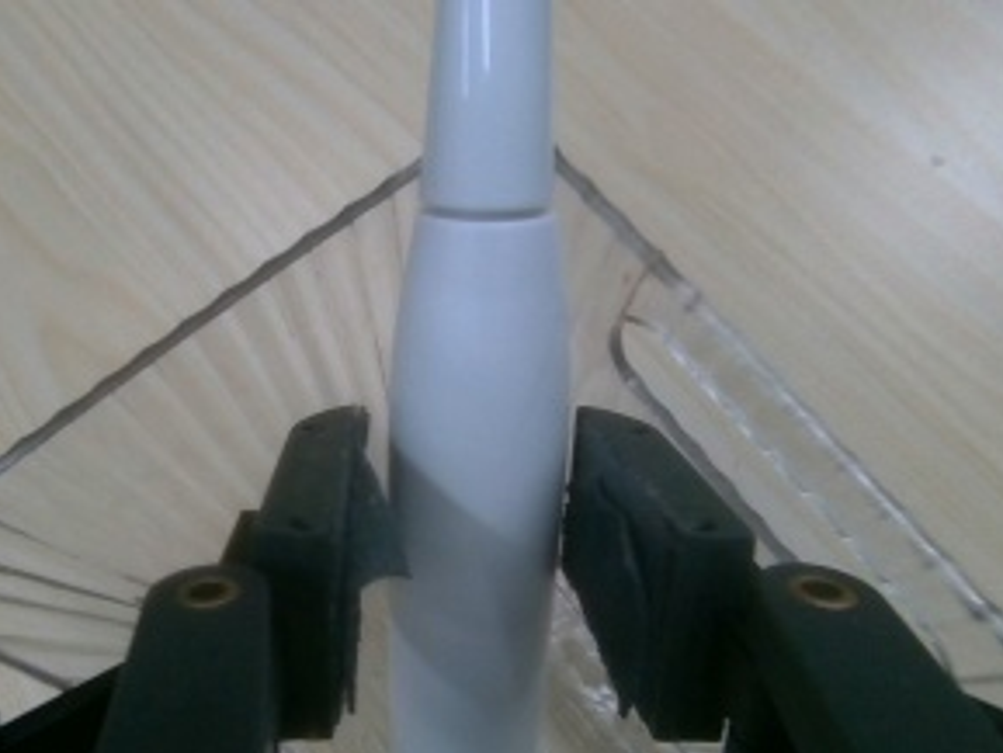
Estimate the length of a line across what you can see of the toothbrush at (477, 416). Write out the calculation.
Actual span ≈ 2.0 cm
Opposite edges: (393, 416), (567, 416)
Apparent span = 567 - 393 = 174 px
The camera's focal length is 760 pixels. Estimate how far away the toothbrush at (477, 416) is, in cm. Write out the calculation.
Distance from the camera = focal length * actual span / apparent span = 760 * 2.0 / 174 = 8.7 cm
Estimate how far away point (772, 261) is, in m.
0.216
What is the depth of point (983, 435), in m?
0.196
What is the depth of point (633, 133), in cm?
23.2
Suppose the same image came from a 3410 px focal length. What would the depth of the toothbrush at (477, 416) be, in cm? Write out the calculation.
Distance from the camera = focal length * actual span / apparent span = 3410 * 2.0 / 174 = 39.2 cm
